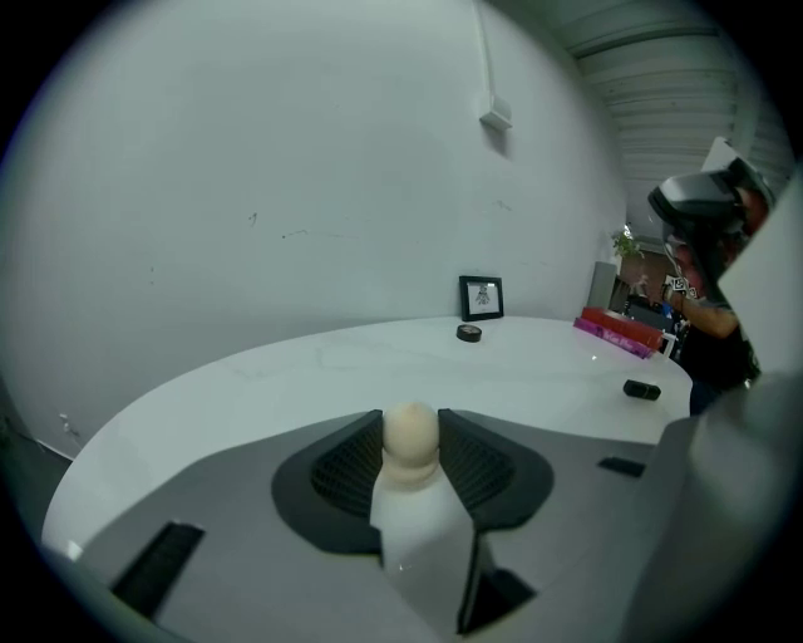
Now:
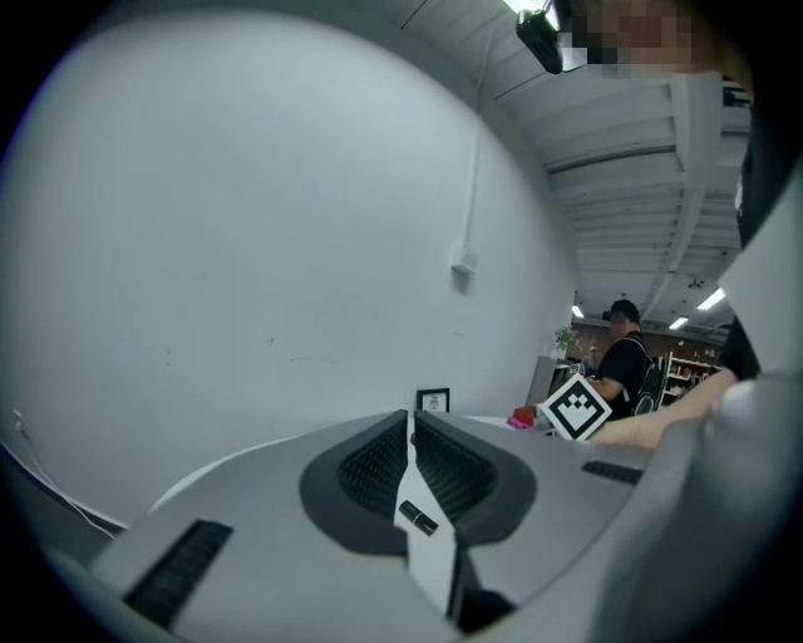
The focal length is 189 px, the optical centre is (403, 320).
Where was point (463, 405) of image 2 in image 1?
[518, 303]
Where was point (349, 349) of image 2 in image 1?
[356, 216]
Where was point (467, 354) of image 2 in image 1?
[517, 236]
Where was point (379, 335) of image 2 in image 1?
[396, 197]
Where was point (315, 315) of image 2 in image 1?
[304, 177]
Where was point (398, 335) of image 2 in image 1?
[422, 198]
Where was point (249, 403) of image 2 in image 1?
[240, 308]
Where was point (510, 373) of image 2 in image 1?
[567, 274]
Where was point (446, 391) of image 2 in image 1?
[496, 281]
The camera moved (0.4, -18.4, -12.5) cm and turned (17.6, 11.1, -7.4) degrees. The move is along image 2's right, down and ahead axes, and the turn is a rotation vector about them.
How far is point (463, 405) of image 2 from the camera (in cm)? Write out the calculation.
In image 1: (518, 303)
Lens distortion: too large to triangulate
Depth ≈ 76.5 cm
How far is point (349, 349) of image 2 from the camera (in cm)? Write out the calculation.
In image 1: (356, 216)
Lens distortion: too large to triangulate
Depth ≈ 48.4 cm
